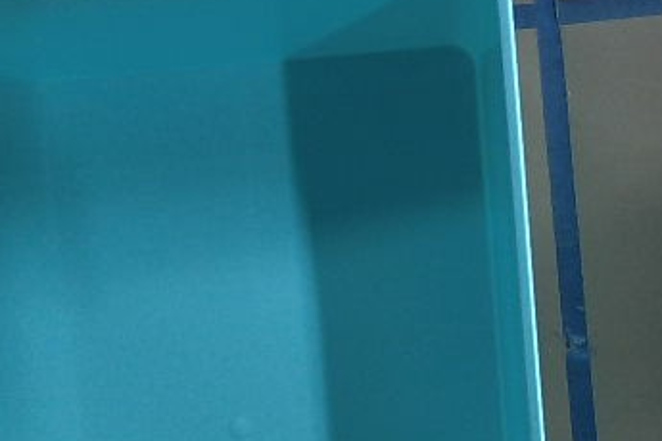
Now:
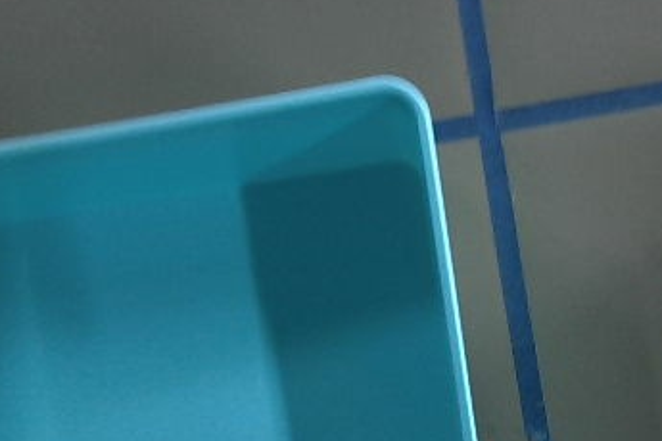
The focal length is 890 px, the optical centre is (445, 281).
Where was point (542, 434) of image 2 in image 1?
[580, 338]
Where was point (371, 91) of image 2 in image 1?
out of view
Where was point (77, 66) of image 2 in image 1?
out of view
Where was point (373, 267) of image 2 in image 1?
[418, 155]
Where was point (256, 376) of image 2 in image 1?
[288, 261]
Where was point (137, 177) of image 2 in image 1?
[181, 34]
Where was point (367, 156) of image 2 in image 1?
[423, 33]
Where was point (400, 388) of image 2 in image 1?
[437, 283]
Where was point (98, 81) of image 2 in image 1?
out of view
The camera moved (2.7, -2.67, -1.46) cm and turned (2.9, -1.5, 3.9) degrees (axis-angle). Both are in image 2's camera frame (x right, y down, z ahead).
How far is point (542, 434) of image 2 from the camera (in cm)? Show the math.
In image 1: (580, 338)
Lens distortion: small
With the camera's turn undone = (580, 338) rotated by (-2.9, 1.5, -3.9) degrees = (610, 374)
Shift in x = 610 - 542 = 68 px
Pixels from centre = 610 - 445 = 165 px
Depth = (focal length · move right - pixels from centre · move ahead) / shift = (890 · 2.7 - 165 · (-1.46)) / 68 = (2403 - (-240.9)) / 68 = 2643.9 / 68 = 38.9 cm
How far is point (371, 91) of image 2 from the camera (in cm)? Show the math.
In image 1: out of view, so can't triangulate
Depth by eye ≈ 27.9 cm
